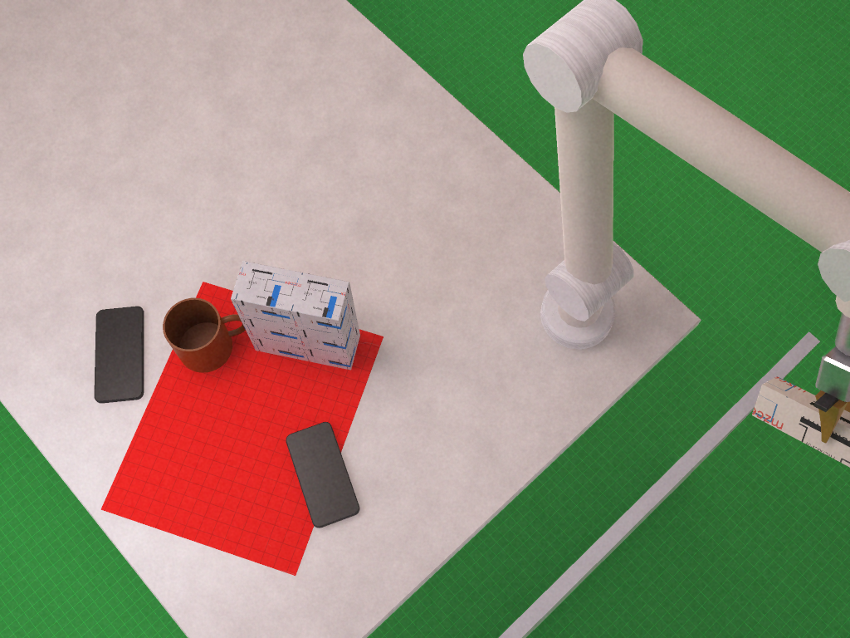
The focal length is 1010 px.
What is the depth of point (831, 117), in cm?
253.4
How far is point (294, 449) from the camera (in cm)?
155.1
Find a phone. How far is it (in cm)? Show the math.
Position in the image: (119, 355)
Endpoints: (118, 402), (120, 308)
Apparent size = √((120 - 118)² + (402 - 308)²) = 94 px
Real size ≈ 15.7 cm
Depth = focal length × real size / apparent size = 1010 × 15.7 / 94 = 168.7 cm
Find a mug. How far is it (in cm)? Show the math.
Position in the image: (197, 331)
Endpoints: (167, 314), (231, 352)
Apparent size = √((231 - 167)² + (352 - 314)²) = 74 px
Real size ≈ 11.6 cm
Depth = focal length × real size / apparent size = 1010 × 11.6 / 74 = 158.3 cm
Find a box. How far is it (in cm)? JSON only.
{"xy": [297, 314], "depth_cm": 142.4}
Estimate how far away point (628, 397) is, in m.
2.267
